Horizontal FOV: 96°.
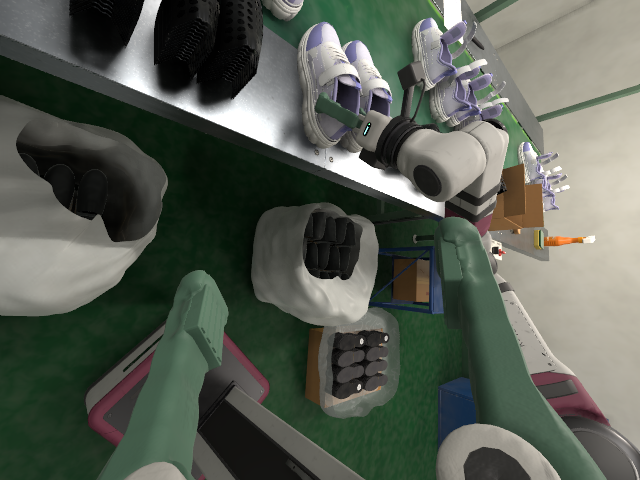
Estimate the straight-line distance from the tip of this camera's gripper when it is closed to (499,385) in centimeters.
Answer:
8.5

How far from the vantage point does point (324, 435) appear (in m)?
1.529

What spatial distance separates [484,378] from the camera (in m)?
0.062

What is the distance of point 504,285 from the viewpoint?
1.459 feet

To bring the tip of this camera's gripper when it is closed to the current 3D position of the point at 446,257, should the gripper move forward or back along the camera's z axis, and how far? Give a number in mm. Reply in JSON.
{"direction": "back", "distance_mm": 34}

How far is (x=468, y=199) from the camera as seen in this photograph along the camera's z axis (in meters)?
0.402

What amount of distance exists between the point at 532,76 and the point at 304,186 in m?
2.560

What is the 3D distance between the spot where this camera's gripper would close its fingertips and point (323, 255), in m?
1.085

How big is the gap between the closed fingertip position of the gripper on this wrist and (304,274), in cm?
86.7

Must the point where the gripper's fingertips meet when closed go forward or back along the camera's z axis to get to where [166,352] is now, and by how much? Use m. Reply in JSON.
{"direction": "back", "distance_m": 0.040}

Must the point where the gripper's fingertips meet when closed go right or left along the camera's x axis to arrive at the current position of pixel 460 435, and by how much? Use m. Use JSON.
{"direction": "right", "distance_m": 0.023}

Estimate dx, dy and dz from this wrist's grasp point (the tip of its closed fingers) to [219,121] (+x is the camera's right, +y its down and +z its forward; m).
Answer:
(-0.143, -0.181, 0.266)

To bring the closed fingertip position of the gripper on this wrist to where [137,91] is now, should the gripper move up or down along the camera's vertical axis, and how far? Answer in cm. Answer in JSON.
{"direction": "up", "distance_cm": 18.9}

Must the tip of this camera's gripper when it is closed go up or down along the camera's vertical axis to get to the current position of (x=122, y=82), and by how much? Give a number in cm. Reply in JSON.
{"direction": "up", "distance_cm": 19.4}

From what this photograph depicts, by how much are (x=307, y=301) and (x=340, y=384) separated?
0.536 m

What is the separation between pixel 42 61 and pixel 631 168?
10.094ft

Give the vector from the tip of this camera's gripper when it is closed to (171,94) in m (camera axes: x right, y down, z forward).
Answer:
(-0.189, -0.198, 0.226)

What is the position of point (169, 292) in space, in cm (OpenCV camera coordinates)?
(-56.6, 19.7, 107.4)

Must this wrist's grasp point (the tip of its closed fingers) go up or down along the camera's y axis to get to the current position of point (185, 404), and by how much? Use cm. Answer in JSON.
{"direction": "down", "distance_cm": 3.4}

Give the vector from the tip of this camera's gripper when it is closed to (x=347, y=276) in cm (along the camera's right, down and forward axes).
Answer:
(12.3, 15.1, 116.1)
